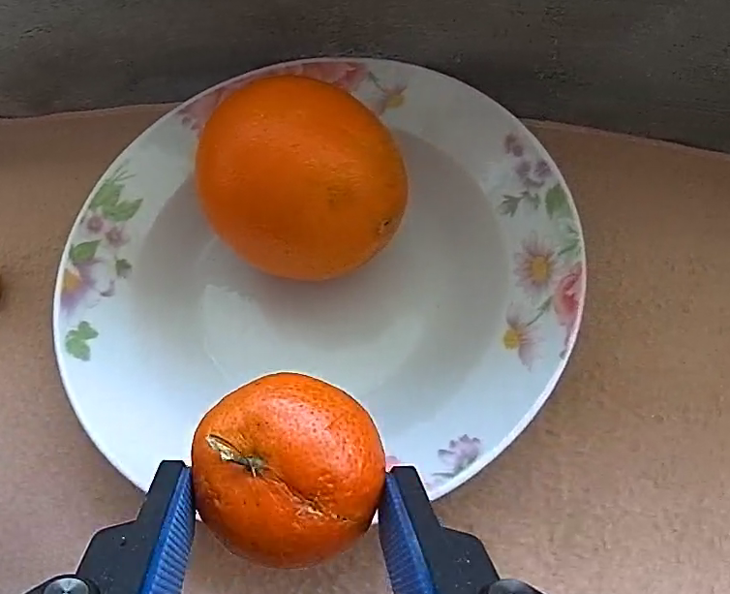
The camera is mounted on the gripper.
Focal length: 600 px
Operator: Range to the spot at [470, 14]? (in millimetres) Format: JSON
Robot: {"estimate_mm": 185}
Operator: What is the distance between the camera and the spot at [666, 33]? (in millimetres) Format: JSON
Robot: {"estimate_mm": 167}
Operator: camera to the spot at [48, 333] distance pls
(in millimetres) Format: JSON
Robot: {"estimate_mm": 218}
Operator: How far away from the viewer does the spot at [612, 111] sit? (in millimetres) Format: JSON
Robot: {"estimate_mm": 209}
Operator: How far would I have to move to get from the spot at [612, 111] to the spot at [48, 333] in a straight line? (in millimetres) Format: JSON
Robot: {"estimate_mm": 241}
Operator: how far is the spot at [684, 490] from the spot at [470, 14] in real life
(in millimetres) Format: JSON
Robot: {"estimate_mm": 170}
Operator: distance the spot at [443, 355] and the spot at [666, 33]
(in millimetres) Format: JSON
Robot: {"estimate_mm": 132}
